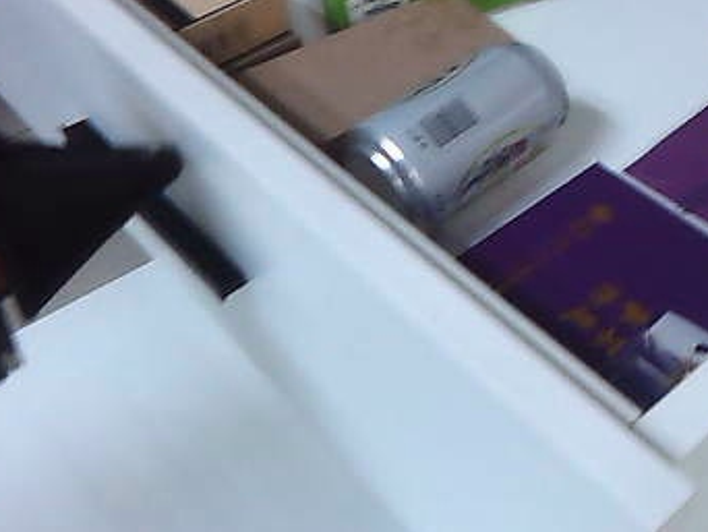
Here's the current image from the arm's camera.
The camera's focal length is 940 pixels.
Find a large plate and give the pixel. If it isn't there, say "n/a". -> n/a
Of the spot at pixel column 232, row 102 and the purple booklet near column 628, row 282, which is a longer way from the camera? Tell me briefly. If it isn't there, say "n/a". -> Probably the purple booklet near column 628, row 282.
